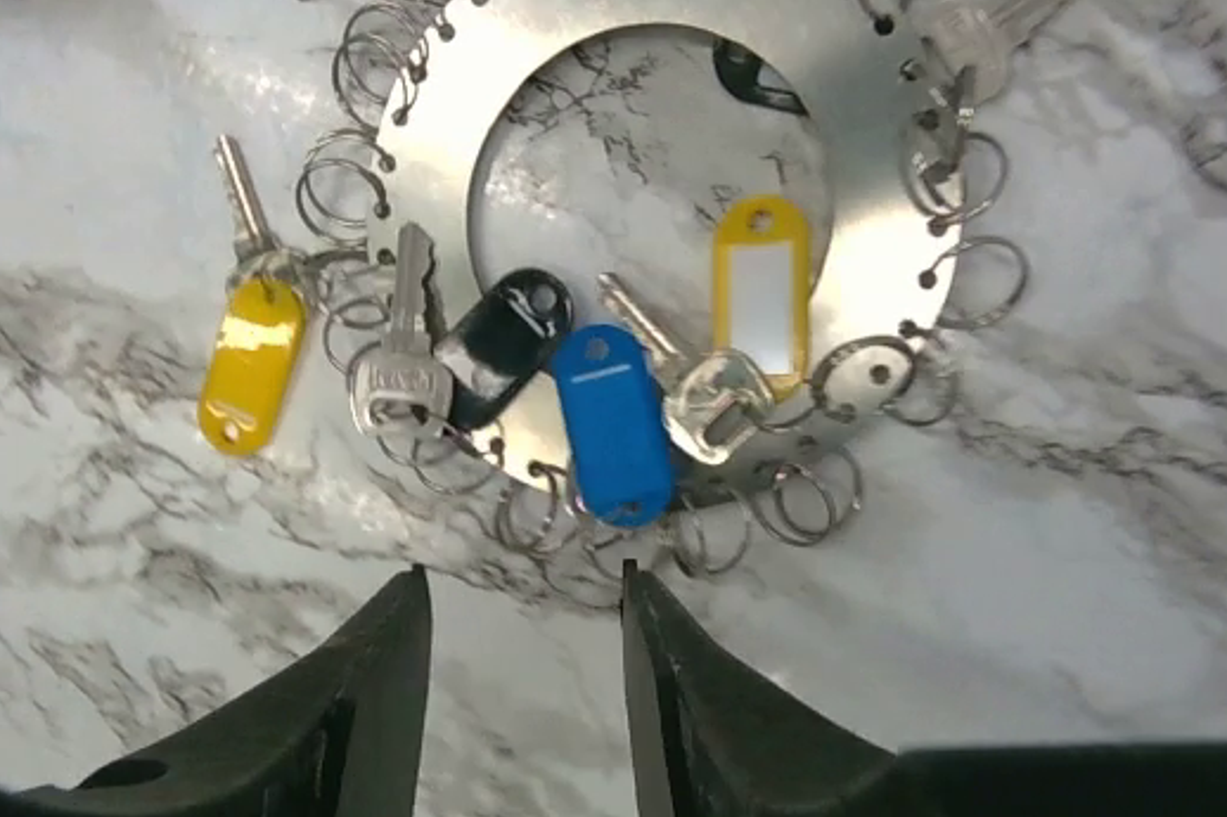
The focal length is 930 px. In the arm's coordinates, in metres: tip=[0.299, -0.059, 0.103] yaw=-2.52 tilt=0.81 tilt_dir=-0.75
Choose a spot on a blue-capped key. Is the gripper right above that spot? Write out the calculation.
Blue-capped key: pixel (612, 399)
Going straight down, the gripper lands at: (599, 527)
Gap right in the picture ≈ 0.003 m
Gap up in the picture ≈ 0.030 m
Picture right, in the arm's axes = (cos(yaw), sin(yaw)) = (cos(-2.52), sin(-2.52)) = (-0.813, -0.582)
Picture up, in the arm's axes = (-sin(yaw), cos(yaw)) = (0.582, -0.813)
Move = gap right × picture right + gap up × picture up = 0.003 × (-0.813, -0.582) + 0.030 × (0.582, -0.813) = (0.015, -0.026) m
New position = tip + move = (0.299, -0.059) + (0.015, -0.026) = (0.314, -0.085) m
Distance to move = √(0.015² + (-0.026)²) = 0.030 m
Lined up (within 0.02 m)? 0.030 ≥ 0.02, so no
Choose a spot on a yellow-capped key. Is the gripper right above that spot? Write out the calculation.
Yellow-capped key: pixel (763, 233)
Going straight down, the gripper lands at: (599, 527)
Gap right in the picture ≈ 0.038 m
Gap up in the picture ≈ 0.068 m
Picture right, in the arm's axes = (cos(yaw), sin(yaw)) = (cos(-2.52), sin(-2.52)) = (-0.813, -0.582)
Picture up, in the arm's axes = (-sin(yaw), cos(yaw)) = (0.582, -0.813)
Move = gap right × picture right + gap up × picture up = 0.038 × (-0.813, -0.582) + 0.068 × (0.582, -0.813) = (0.009, -0.077) m
New position = tip + move = (0.299, -0.059) + (0.009, -0.077) = (0.308, -0.136) m
Distance to move = √(0.009² + (-0.077)²) = 0.078 m
Lined up (within 0.02 m)? 0.078 ≥ 0.02, so no
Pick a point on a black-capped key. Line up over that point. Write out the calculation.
Black-capped key: pixel (500, 344)
Going straight down, the gripper lands at: (599, 527)
Gap right in the picture ≈ -0.025 m
Gap up in the picture ≈ 0.042 m
Picture right, in the arm's axes = (cos(yaw), sin(yaw)) = (cos(-2.52), sin(-2.52)) = (-0.813, -0.582)
Picture up, in the arm's axes = (-sin(yaw), cos(yaw)) = (0.582, -0.813)
Move = gap right × picture right + gap up × picture up = -0.025 × (-0.813, -0.582) + 0.042 × (0.582, -0.813) = (0.045, -0.020) m
New position = tip + move = (0.299, -0.059) + (0.045, -0.020) = (0.344, -0.079) m
Distance to move = √(0.045² + (-0.020)²) = 0.049 m
Lined up before moving (within 0.02 m)? 0.049 ≥ 0.02, so no
